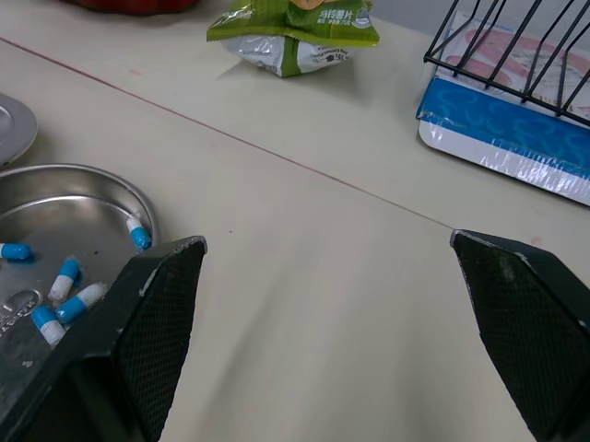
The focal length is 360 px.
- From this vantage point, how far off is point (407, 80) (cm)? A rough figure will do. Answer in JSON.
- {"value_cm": 39}
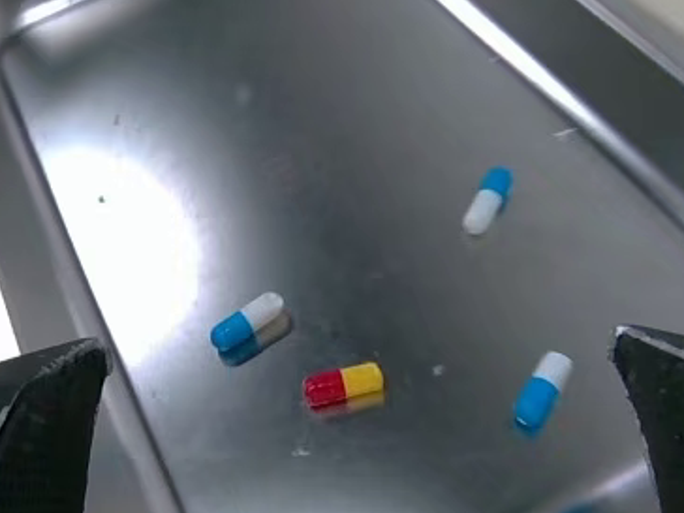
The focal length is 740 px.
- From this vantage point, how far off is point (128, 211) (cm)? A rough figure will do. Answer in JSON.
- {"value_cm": 23}
